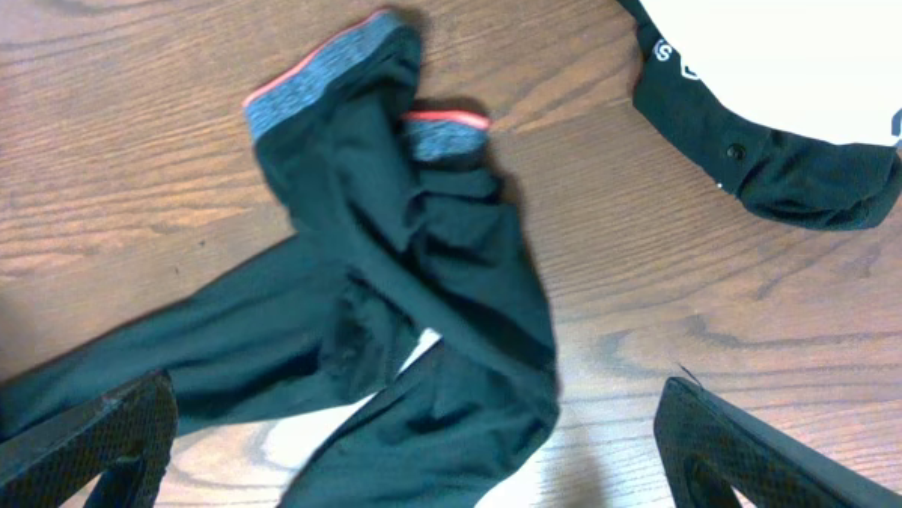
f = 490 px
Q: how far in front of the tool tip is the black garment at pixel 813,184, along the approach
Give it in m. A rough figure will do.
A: 0.24 meters
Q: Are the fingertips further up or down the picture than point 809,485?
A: up
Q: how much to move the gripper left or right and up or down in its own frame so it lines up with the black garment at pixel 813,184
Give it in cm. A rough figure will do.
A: 27 centimeters to the right; 3 centimeters down
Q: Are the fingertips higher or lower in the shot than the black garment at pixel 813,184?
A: lower
